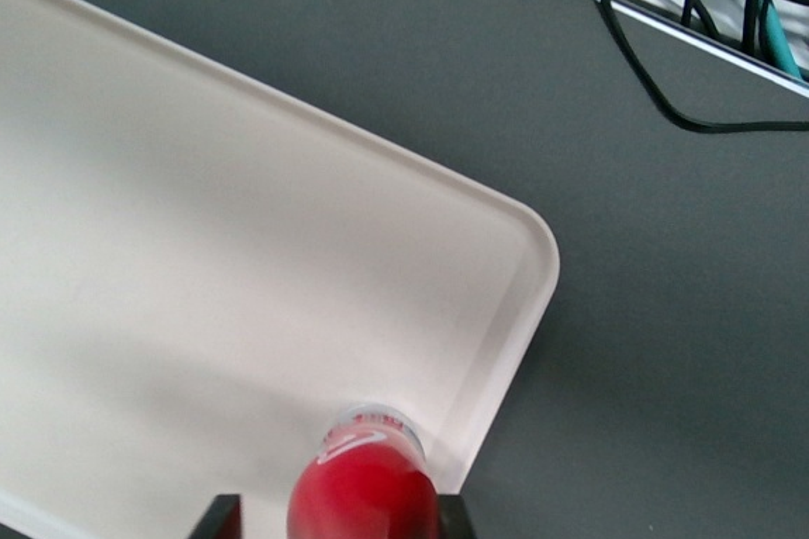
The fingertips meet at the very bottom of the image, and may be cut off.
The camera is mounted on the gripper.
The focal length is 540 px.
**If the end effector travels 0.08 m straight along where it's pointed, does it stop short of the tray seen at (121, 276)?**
yep

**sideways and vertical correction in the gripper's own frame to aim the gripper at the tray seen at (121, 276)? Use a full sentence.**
Aligning the claw with the tray seen at (121, 276) in the gripper's own frame takes 12.2 cm left and 6.6 cm up.

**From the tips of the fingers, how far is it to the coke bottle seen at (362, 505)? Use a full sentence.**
The gap between the jaw tips and the coke bottle seen at (362, 505) is about 1.7 cm.

